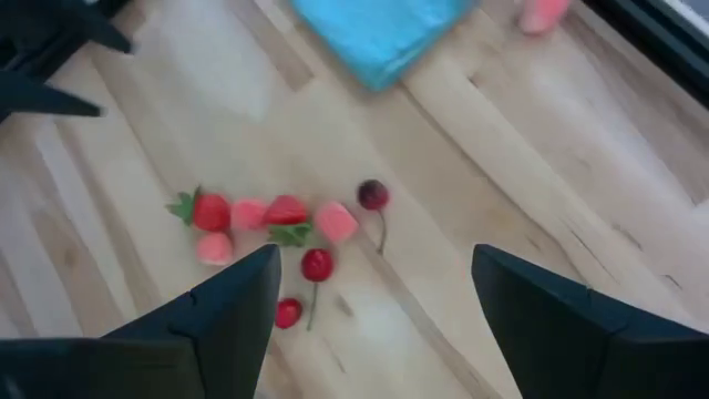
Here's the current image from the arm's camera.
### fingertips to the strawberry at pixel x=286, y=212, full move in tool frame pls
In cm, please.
6.1 cm to the left, 4.8 cm down and 15.4 cm forward

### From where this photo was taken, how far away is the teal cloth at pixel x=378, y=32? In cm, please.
approximately 28.5 cm

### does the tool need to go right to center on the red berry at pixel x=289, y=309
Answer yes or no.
no

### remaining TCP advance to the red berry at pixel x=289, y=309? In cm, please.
approximately 12.5 cm

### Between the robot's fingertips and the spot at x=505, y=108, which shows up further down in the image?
the robot's fingertips

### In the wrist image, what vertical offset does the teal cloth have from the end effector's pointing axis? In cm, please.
8.0 cm up

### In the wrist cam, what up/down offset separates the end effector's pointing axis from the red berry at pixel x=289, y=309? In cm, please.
11.3 cm down

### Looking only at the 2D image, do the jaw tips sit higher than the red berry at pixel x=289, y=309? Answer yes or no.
yes

